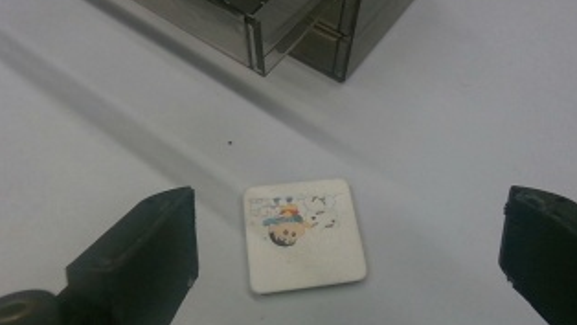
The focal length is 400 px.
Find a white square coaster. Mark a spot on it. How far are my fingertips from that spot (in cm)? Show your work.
Where the fingertips would meet: at (343, 208), depth ≈ 11.2 cm
White square coaster: at (305, 250), depth ≈ 20.1 cm
Ahead = object depth - fingertip depth = 20.1 - 11.2 = 8.9 cm
Right of the fingertips ≈ -1.2 cm
Down from the fingertips ≈ 2.7 cm
Total distance = √(ahead² + right² + down²) = √(8.9² + (-1.2)² + 2.7²) = 9.4 cm
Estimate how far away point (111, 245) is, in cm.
6.8
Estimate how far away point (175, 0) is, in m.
0.165
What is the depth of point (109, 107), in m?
0.238
